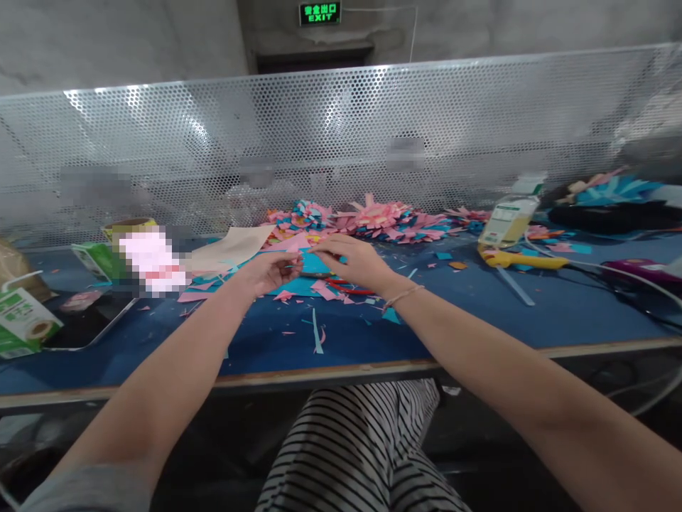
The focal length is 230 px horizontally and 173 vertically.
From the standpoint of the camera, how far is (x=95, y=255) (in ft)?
1.223

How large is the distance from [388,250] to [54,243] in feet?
3.403

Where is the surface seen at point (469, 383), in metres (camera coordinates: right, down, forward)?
(0.125, 0.170, 0.266)

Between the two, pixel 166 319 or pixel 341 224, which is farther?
pixel 341 224

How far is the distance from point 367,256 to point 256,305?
20.6cm

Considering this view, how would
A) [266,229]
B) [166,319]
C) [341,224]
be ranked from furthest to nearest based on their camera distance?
[341,224] → [266,229] → [166,319]

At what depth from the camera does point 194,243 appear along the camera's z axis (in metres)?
0.630

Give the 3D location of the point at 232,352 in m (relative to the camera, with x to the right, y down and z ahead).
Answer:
(-0.135, 0.162, 0.263)

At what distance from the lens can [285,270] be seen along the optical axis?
1.135 feet

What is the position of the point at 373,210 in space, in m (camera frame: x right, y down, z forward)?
(0.078, -0.157, 0.636)

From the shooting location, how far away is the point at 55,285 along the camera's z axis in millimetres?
403

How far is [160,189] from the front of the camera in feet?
3.179

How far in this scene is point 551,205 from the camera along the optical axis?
0.924 metres

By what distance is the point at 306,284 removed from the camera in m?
0.419

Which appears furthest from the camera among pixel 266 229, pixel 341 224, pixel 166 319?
pixel 341 224

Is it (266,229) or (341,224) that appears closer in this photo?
(266,229)

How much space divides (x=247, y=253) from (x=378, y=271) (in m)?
0.368

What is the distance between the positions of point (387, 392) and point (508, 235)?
1.630ft

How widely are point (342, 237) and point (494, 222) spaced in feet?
1.420

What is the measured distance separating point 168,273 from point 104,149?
1333 mm

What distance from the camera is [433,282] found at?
45.5cm

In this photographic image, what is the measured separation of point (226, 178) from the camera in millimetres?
1107
